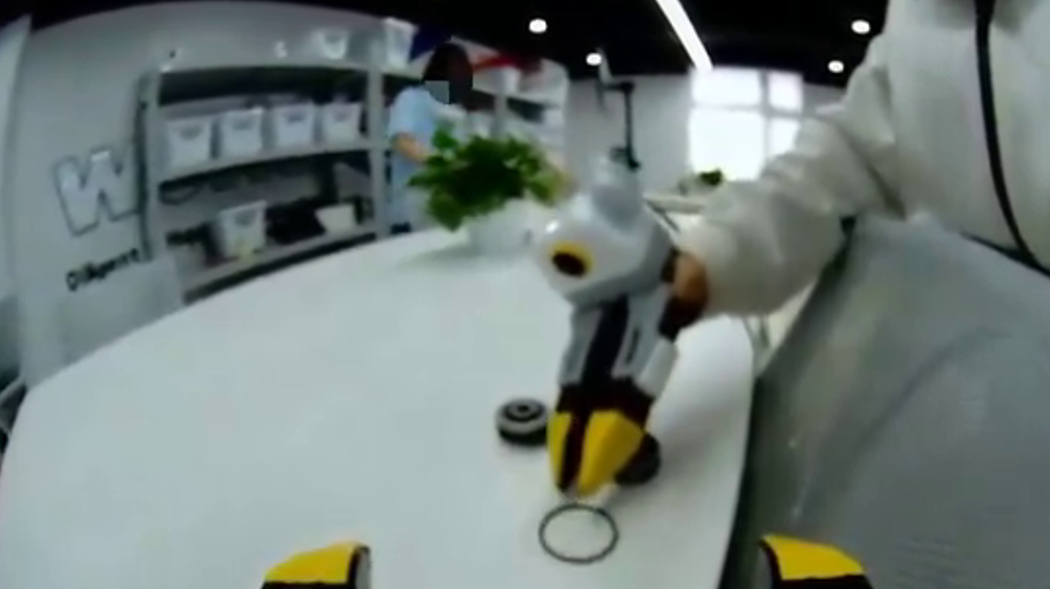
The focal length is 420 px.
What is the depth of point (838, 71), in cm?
320.9
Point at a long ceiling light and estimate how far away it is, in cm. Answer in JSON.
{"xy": [692, 38], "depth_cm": 322.7}
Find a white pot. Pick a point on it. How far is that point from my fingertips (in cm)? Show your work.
Where the fingertips would meet: pixel (566, 547), depth ~ 11.6 cm
White pot: pixel (499, 233), depth ~ 94.4 cm
Forward = object depth - fingertip depth = 94.4 - 11.6 = 82.8 cm
Right of the fingertips ~ -13.2 cm
Down from the fingertips ~ -33.4 cm
Total distance = sqrt(forward**2 + right**2 + down**2) = sqrt(82.8**2 + (-13.2)**2 + (-33.4)**2) = 90.3 cm
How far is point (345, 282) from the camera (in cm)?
77.8
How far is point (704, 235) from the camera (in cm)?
28.9
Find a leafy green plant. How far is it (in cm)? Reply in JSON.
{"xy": [469, 176], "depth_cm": 86.1}
